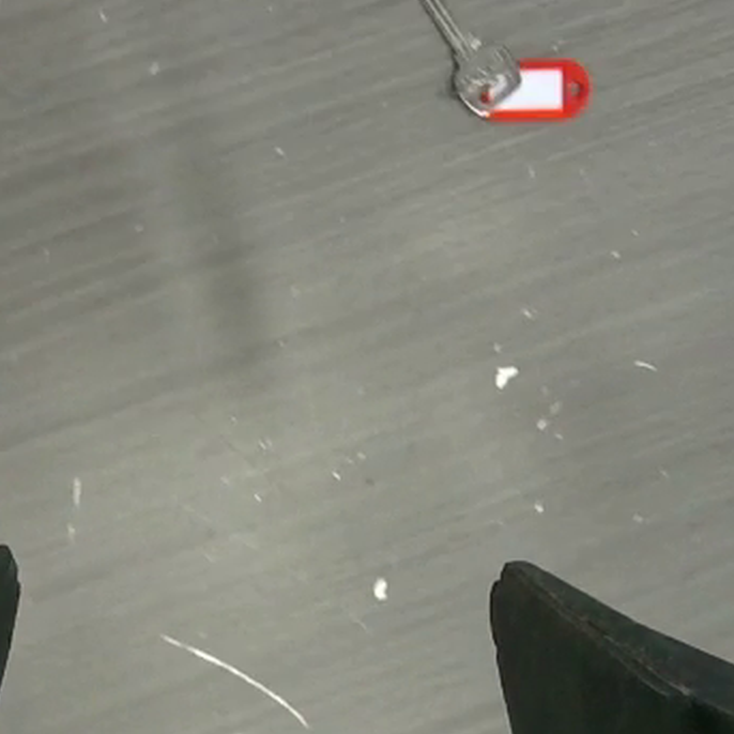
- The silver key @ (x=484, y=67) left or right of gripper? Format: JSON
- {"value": "right"}
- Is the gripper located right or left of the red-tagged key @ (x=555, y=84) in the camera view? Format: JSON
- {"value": "left"}
